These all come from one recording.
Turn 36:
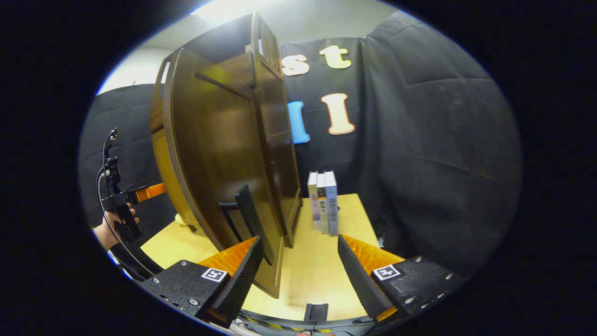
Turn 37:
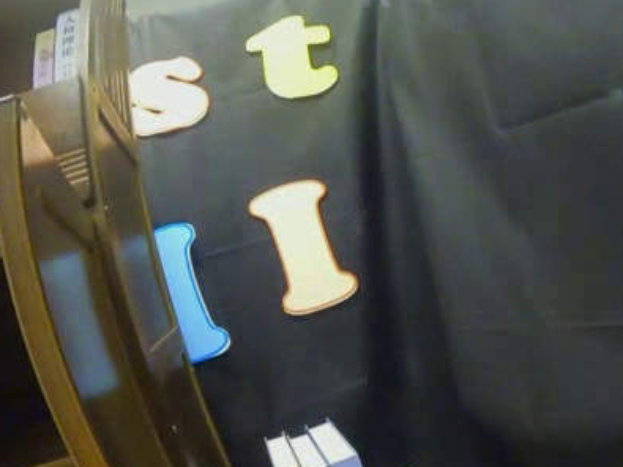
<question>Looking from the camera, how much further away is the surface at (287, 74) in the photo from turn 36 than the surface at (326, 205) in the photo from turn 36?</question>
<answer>approx. 316 mm</answer>
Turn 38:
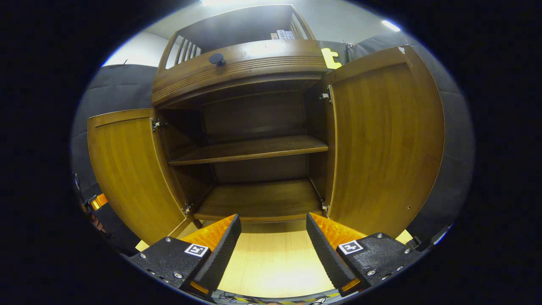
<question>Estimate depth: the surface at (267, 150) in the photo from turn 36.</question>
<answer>approx. 368 mm</answer>
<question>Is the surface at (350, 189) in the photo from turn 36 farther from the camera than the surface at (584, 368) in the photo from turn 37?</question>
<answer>yes</answer>
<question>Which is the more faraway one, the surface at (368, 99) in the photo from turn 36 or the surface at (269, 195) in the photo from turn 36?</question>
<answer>the surface at (368, 99) in the photo from turn 36</answer>
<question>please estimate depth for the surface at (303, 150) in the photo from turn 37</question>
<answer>approx. 1180 mm</answer>
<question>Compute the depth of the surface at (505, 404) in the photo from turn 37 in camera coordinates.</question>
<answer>approx. 841 mm</answer>
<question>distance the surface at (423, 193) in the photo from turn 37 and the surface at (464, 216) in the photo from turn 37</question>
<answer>approx. 118 mm</answer>
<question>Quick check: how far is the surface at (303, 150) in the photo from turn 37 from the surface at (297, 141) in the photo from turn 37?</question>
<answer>approx. 31 mm</answer>
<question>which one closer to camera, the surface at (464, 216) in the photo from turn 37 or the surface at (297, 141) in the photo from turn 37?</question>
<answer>the surface at (464, 216) in the photo from turn 37</answer>
